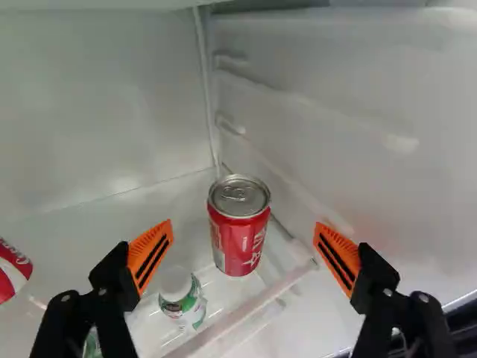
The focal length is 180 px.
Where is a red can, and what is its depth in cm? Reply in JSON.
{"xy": [239, 197], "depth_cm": 15.1}
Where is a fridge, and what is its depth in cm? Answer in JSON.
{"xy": [341, 102], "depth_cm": 13.1}
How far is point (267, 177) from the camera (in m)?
0.24
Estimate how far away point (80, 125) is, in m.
0.24
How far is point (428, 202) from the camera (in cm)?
10.7
